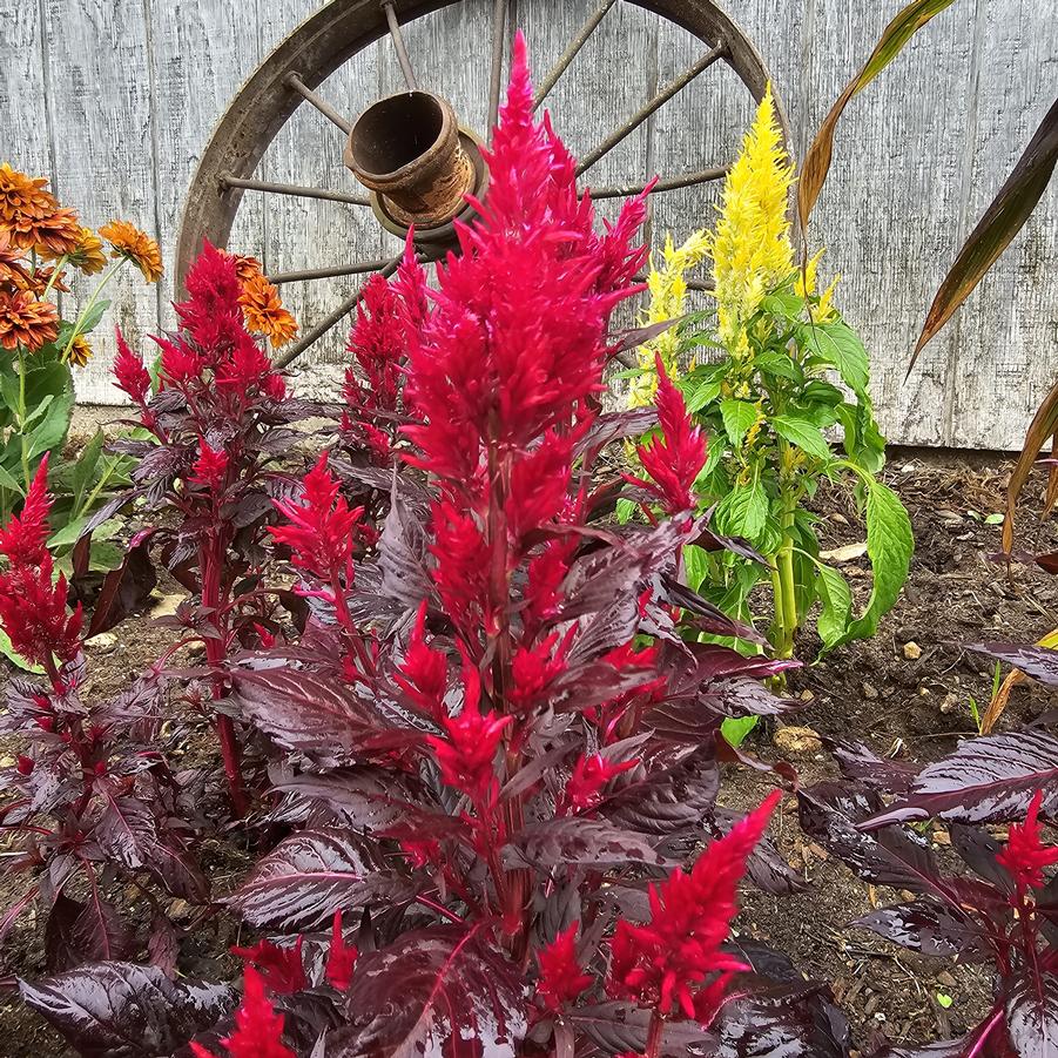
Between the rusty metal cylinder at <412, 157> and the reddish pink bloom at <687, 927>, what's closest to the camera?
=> reddish pink bloom
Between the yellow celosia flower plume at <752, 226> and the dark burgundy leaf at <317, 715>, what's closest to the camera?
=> dark burgundy leaf
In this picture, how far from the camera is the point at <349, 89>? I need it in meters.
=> 2.385
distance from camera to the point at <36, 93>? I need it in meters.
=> 2.583
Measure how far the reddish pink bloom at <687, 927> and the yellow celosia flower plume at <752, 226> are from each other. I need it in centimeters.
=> 92.3
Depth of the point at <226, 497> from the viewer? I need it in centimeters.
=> 122.8
